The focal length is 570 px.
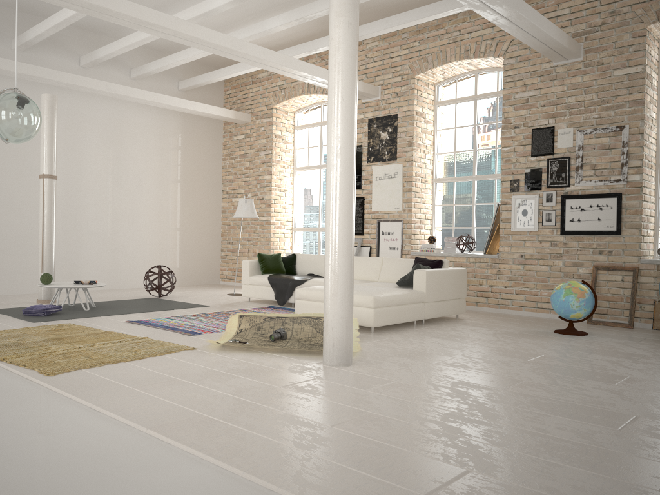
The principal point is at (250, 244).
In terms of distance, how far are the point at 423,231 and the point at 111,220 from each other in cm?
571

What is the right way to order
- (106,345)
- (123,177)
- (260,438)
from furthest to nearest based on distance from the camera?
(123,177), (106,345), (260,438)

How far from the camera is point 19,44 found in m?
9.34

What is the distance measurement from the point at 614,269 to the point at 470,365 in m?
3.87

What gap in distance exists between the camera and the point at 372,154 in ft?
32.7

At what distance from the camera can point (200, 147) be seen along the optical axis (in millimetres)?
12425

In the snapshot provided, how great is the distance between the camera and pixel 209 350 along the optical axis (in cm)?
517

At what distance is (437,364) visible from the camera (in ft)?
15.6

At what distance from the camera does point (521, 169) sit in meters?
8.17

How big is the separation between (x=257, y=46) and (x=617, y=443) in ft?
21.0

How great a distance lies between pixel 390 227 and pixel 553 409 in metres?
6.35

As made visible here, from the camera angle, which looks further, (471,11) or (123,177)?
(123,177)

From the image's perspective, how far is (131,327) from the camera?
643cm

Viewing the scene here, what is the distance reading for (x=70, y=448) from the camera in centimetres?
278

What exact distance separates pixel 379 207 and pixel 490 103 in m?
2.39

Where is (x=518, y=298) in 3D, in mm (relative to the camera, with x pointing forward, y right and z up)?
(8185, 3814, -763)

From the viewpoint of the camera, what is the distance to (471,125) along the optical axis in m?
9.42

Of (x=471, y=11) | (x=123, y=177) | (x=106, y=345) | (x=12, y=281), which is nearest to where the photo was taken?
(x=106, y=345)

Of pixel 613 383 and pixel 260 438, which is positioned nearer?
pixel 260 438

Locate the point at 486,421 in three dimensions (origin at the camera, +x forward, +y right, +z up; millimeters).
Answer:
(3242, 1332, -1000)

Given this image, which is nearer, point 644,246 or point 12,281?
point 644,246

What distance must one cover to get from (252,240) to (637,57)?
285 inches

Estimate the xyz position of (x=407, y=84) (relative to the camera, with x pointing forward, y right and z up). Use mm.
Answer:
(9507, 2585, 2654)
